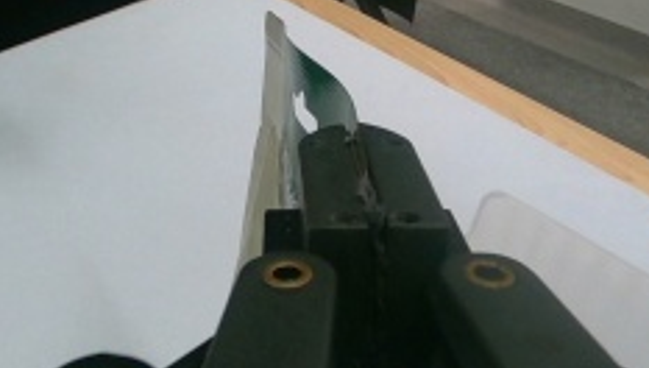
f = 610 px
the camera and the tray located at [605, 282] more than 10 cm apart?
Yes
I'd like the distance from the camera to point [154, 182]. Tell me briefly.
Point [154, 182] has a depth from the camera of 44.3 cm.
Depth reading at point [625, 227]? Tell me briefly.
Point [625, 227] has a depth from the camera of 41.4 cm.
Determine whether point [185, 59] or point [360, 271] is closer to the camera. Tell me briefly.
Looking at point [185, 59] and point [360, 271], what sits nearer the lens is point [360, 271].
